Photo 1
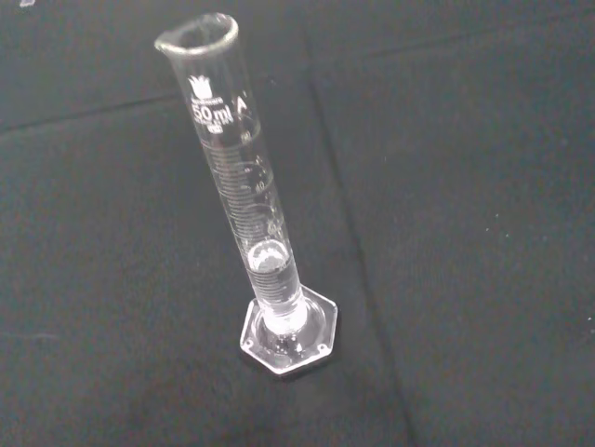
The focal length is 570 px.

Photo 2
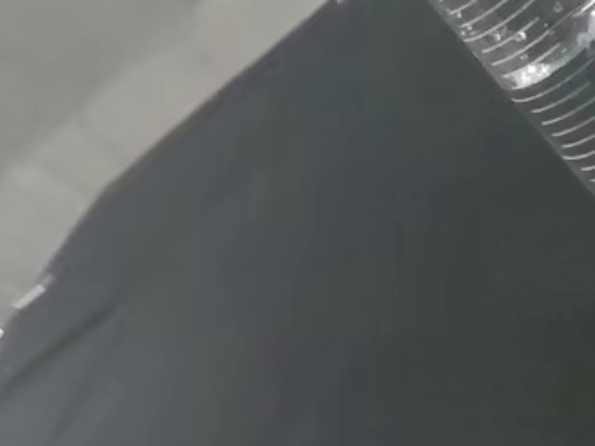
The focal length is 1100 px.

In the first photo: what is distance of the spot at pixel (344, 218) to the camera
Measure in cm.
Close to 40.8 centimetres.
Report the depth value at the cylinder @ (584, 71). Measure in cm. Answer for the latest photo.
Approximately 18.5 centimetres.
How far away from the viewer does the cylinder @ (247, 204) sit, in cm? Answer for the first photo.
Looks like 25.7 centimetres.
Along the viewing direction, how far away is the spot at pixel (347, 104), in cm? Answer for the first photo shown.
Estimated at 50.3 centimetres.
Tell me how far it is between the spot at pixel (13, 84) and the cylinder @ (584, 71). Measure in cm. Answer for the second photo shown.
I'd say 190.8 centimetres.
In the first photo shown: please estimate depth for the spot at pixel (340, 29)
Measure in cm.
That's 59.4 centimetres.
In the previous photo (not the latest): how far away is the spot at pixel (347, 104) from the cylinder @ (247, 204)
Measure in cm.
I get 27.3 centimetres.
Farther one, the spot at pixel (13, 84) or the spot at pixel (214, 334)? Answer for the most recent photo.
I think the spot at pixel (13, 84).
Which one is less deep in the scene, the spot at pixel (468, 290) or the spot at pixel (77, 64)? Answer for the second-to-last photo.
The spot at pixel (468, 290) is in front.
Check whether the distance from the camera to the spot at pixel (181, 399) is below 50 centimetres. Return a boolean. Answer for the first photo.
True
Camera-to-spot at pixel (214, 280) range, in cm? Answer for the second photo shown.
Depth: 54.0 centimetres.
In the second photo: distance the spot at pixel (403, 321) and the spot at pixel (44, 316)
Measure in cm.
They're about 50.6 centimetres apart.
